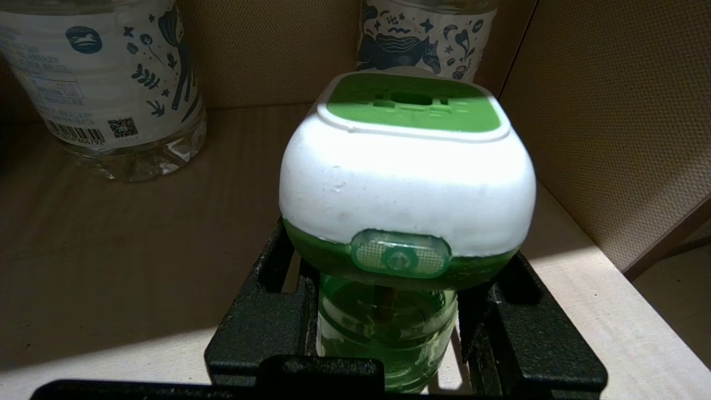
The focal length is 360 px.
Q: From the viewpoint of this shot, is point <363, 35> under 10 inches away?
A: Yep.
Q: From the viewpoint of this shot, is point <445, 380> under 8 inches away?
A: Yep.
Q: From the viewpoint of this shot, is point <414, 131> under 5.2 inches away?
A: Yep.
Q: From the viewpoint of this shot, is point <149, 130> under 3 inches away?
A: Nope.
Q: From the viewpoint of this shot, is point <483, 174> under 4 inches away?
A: Yep.
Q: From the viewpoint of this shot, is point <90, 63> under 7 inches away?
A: Yep.
